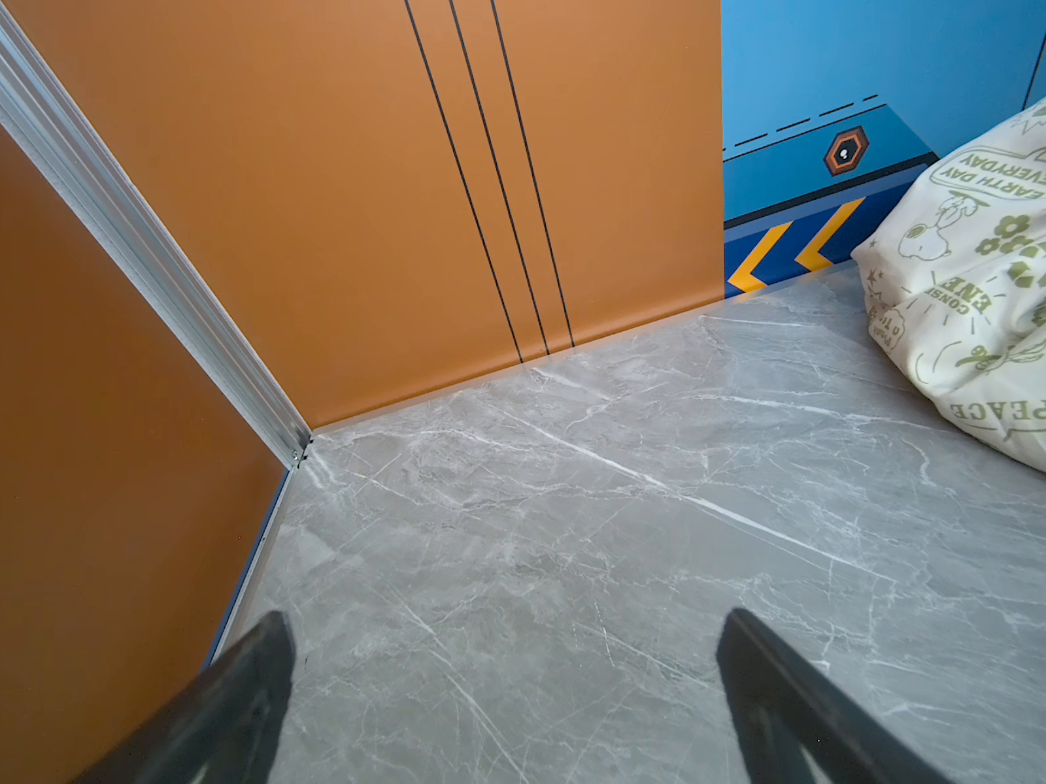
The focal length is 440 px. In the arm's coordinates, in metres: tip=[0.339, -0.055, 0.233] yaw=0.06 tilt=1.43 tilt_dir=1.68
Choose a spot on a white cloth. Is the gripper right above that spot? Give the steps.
White cloth: at (1006, 268)
Spot straight below the gripper: below the image
Gap right in the image ≈ 0.325 m
Gap up in the image ≈ 0.239 m
Image right, in the arm's axes = (cos(yaw), sin(yaw)) = (cos(0.06), sin(0.06)) = (0.998, 0.060)
Image up, in the arm's axes = (-sin(yaw), cos(yaw)) = (-0.060, 0.998)
Move = gap right * image right + gap up * image up = 0.325 * (0.998, 0.060) + 0.239 * (-0.060, 0.998) = (0.310, 0.258) m
Target = tip + move = (0.339, -0.055) + (0.310, 0.258) = (0.649, 0.203) m
Distance to move = sqrt(0.310^2 + 0.258^2) = 0.403 m
Lined up (within 0.02 m)? 0.403 >= 0.02, so no
